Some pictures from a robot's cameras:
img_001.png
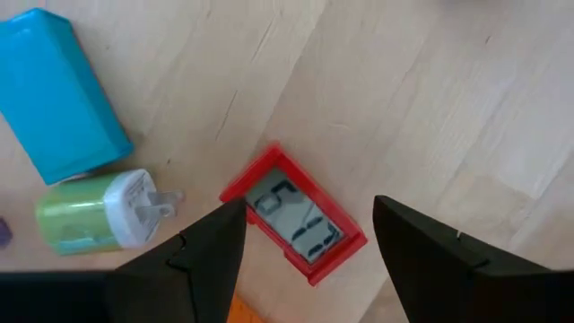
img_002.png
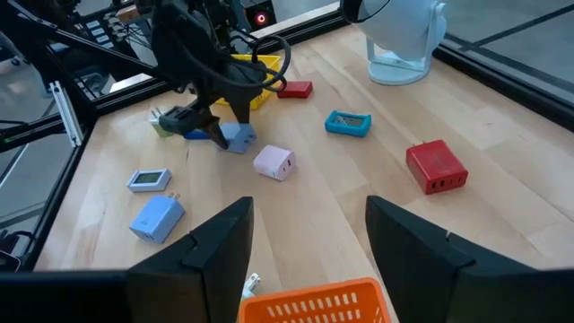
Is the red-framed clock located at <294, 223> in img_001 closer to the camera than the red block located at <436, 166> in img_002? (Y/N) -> Y
